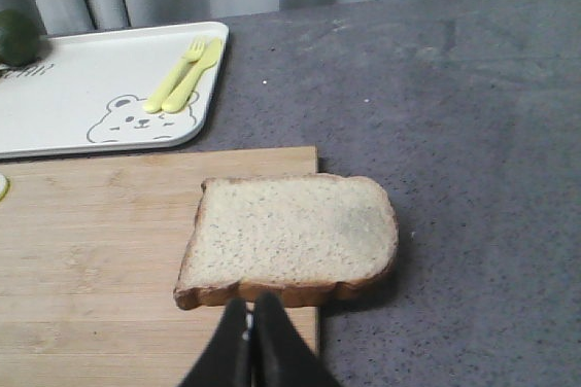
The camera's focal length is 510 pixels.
<question>Is the bread's width under 4 in?</question>
<answer>Nope</answer>
<question>How far off is the cutting board from whoever took this picture?</question>
<answer>14.3 in</answer>
<question>The bread is how far from the camera?</question>
<answer>13.1 in</answer>
